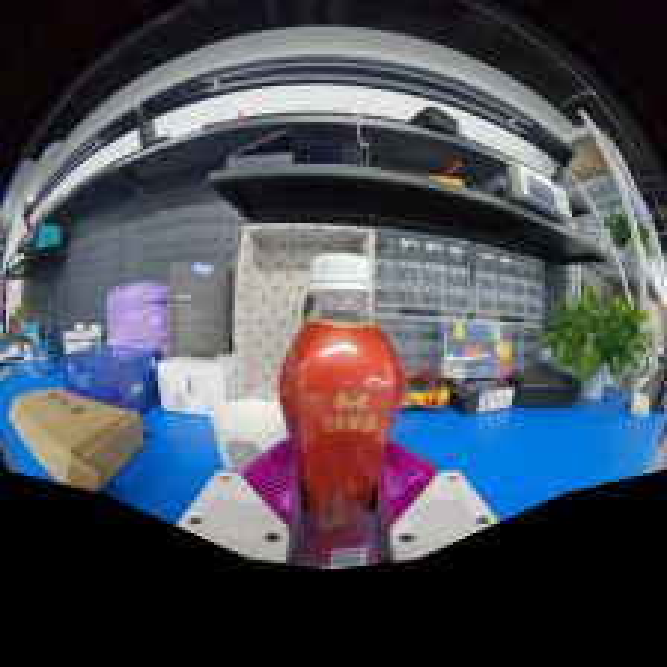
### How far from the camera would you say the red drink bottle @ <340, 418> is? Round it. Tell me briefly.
I'd say 8 cm.

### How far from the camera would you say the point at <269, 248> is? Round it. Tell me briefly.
I'd say 53 cm.

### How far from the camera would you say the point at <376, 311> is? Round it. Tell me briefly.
I'd say 57 cm.

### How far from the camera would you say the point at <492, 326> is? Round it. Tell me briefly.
I'd say 54 cm.

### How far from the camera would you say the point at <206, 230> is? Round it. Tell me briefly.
I'd say 70 cm.

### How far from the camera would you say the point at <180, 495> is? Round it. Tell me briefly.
I'd say 20 cm.

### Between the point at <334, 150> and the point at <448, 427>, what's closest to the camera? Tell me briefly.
the point at <448, 427>

